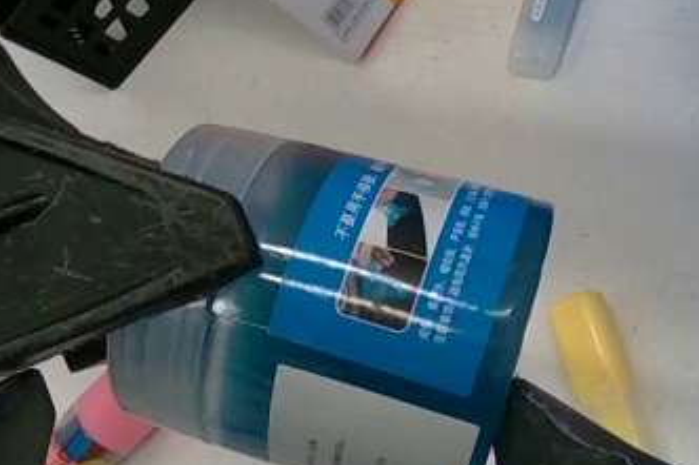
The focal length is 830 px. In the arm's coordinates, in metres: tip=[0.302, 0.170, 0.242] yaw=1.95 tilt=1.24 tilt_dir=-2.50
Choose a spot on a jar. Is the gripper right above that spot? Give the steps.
Jar: pixel (352, 365)
Where the gripper would land: (268, 396)
Gap right in the picture ≈ 0.020 m
Gap up in the picture ≈ 0.003 m
Picture right, in the arm's axes = (cos(yaw), sin(yaw)) = (cos(1.95), sin(1.95)) = (-0.370, 0.929)
Picture up, in the arm's axes = (-sin(yaw), cos(yaw)) = (-0.929, -0.370)
Move = gap right · picture right + gap up · picture up = 0.020 · (-0.370, 0.929) + 0.003 · (-0.929, -0.370) = (-0.010, 0.017) m
New position = tip + move = (0.302, 0.170) + (-0.010, 0.017) = (0.292, 0.187) m
Distance to move = √((-0.010)² + 0.017²) = 0.01972 m
Lined up (within 0.02 m)? 0.01972 < 0.02, so yes
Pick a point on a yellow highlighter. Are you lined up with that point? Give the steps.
Yellow highlighter: pixel (586, 333)
Where the gripper would land: (268, 396)
Gap right in the picture ≈ -0.004 m
Gap up in the picture ≈ 0.052 m
Picture right, in the arm's axes = (cos(yaw), sin(yaw)) = (cos(1.95), sin(1.95)) = (-0.370, 0.929)
Picture up, in the arm's axes = (-sin(yaw), cos(yaw)) = (-0.929, -0.370)
Move = gap right · picture right + gap up · picture up = -0.004 · (-0.370, 0.929) + 0.052 · (-0.929, -0.370) = (-0.047, -0.023) m
New position = tip + move = (0.302, 0.170) + (-0.047, -0.023) = (0.255, 0.147) m
Distance to move = √((-0.047)² + (-0.023)²) = 0.052 m
Lined up (within 0.02 m)? 0.052 ≥ 0.02, so no
